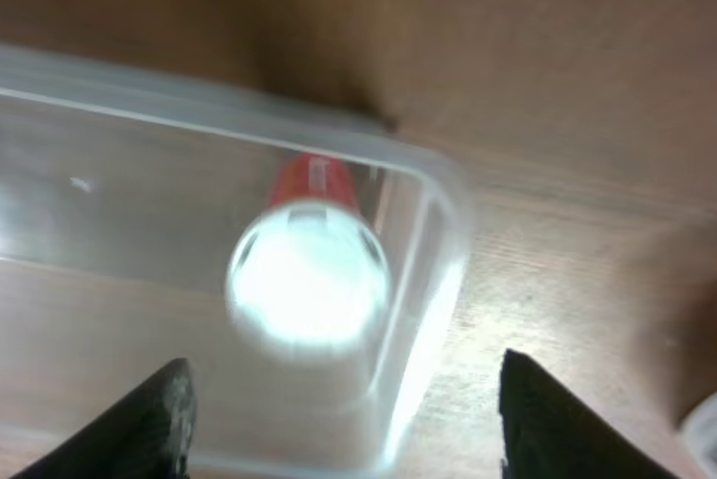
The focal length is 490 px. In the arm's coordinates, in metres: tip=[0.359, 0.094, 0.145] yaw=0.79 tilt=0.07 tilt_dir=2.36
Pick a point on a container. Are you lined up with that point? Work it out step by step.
Container: at (66, 175)
Where the gripper would land: (327, 336)
Error right in the picture ≈ -0.136 m
Error up in the picture ≈ -0.005 m, after correcting for the viewing angle (in raw pixels, the point is above the landing spot)
Picture right, in the arm's axes = (cos(yaw), sin(yaw)) = (cos(0.79), sin(0.79)) = (0.704, 0.710)
Picture up, in the arm's axes = (-sin(yaw), cos(yaw)) = (-0.710, 0.704)
Move = error right × picture right + error up × picture up = -0.136 × (0.704, 0.710) + (-0.005) × (-0.710, 0.704) = (-0.092, -0.100) m
Target = tip + move = (0.359, 0.094) + (-0.092, -0.100) = (0.267, -0.006) m
Distance to move = √((-0.092)² + (-0.100)²) = 0.136 m
Lined up (within 0.02 m)? 0.136 ≥ 0.02, so no
